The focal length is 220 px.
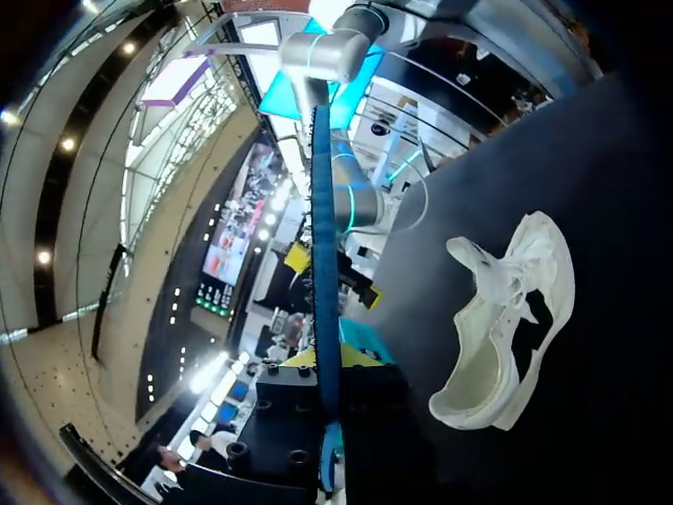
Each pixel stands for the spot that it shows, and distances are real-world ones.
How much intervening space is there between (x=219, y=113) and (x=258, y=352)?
22.226ft

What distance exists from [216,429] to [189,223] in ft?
18.700

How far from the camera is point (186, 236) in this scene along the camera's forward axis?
5.062 metres

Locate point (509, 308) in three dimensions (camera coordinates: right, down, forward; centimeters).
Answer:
(17.0, 5.0, 16.3)

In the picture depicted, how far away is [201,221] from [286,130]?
3.377 m

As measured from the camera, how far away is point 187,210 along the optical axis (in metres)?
4.792

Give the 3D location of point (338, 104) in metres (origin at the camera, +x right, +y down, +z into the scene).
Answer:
(0.024, -1.004, 1.210)

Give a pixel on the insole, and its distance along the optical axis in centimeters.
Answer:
(324, 264), 7.1 centimeters

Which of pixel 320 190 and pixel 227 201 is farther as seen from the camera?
pixel 227 201

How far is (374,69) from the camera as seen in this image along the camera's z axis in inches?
43.71

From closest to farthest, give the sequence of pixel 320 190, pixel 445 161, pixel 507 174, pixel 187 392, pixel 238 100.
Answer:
pixel 320 190 → pixel 507 174 → pixel 445 161 → pixel 238 100 → pixel 187 392

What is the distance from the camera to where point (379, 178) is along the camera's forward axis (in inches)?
85.07

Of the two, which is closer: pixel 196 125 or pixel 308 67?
pixel 308 67

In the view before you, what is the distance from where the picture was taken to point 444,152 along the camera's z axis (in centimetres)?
174.6

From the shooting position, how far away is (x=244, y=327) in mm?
6347

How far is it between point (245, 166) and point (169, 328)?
216.86 inches

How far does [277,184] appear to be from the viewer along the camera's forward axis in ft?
20.287

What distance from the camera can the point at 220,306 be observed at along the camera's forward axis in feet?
20.463
